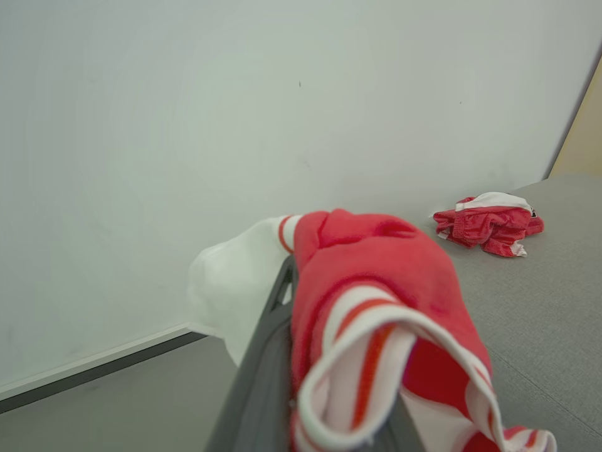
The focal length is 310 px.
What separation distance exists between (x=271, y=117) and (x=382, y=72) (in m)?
0.303

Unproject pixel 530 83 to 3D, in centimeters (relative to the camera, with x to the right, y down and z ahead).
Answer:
(82.3, -51.3, 107.8)

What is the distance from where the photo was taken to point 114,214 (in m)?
0.564

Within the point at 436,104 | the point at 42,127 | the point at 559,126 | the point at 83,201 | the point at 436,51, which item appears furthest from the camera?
the point at 559,126

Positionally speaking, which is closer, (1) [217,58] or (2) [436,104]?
(1) [217,58]

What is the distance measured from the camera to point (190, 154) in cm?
59.2

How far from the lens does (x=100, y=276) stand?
60.0cm

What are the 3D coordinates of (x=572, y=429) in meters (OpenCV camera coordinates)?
(0.328, 0.245, 0.335)

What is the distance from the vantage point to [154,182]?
0.579 m

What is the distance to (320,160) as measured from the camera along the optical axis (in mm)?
758

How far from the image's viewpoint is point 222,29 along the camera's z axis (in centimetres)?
52.9

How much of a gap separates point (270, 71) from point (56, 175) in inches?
16.38

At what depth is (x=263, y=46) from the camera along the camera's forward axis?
1.884 ft

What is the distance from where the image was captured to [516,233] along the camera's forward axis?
21.81 inches

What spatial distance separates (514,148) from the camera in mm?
1234

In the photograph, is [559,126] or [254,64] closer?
[254,64]

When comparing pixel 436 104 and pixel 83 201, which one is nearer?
pixel 83 201

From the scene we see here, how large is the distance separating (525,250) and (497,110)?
704 millimetres

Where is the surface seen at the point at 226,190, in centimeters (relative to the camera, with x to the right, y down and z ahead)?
(-15.8, -7.6, 66.2)

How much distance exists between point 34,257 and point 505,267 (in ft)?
2.712

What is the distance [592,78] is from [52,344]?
6.636 ft

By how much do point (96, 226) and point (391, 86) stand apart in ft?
2.384

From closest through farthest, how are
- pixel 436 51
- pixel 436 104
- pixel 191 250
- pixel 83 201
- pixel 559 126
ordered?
1. pixel 83 201
2. pixel 191 250
3. pixel 436 51
4. pixel 436 104
5. pixel 559 126
